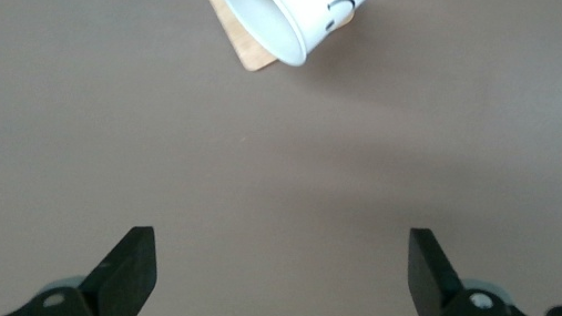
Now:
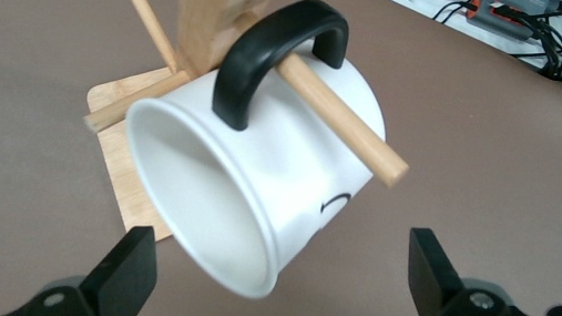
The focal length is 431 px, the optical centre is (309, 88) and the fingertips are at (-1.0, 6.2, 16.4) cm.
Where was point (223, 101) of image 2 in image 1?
out of view
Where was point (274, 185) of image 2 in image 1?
out of view
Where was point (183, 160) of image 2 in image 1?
out of view
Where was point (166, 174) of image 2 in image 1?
[246, 6]
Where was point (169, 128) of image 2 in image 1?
out of view
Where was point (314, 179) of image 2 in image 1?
out of view
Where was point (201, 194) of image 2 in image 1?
[269, 16]
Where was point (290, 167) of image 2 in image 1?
out of view
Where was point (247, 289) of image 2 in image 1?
[294, 60]
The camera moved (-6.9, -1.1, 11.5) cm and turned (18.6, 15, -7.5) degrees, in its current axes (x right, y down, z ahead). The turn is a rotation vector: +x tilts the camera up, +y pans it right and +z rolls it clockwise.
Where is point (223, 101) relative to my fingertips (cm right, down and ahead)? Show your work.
Same point in image 1: out of view, so can't triangulate
Estimated depth ≈ 15.0 cm
Right of the camera = (x − centre x) × depth / focal length = (223 − 309) × 15.0 / 431 = -3.0 cm
Down from the camera = (y − centre y) × depth / focal length = (101 − 88) × 15.0 / 431 = 0.5 cm
From the fingertips = (right, down, depth) − fingertips = (-3.0, 0.5, 15.0) − (-1.0, 6.2, 16.4) = (-2.0, -5.7, -1.4) cm
Would closing now pinch that exact spot? no
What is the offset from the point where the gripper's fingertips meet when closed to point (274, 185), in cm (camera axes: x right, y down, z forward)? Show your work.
Same point in image 1: out of view, so can't triangulate
Estimated depth ≈ 15.5 cm
Right of the camera = (x − centre x) × depth / focal length = (274 − 309) × 15.5 / 431 = -1.3 cm
Down from the camera = (y − centre y) × depth / focal length = (185 − 88) × 15.5 / 431 = 3.5 cm
From the fingertips = (right, down, depth) − fingertips = (-1.3, 3.5, 15.5) − (-1.0, 6.2, 16.4) = (-0.3, -2.7, -0.9) cm
Would closing now pinch that exact spot? no
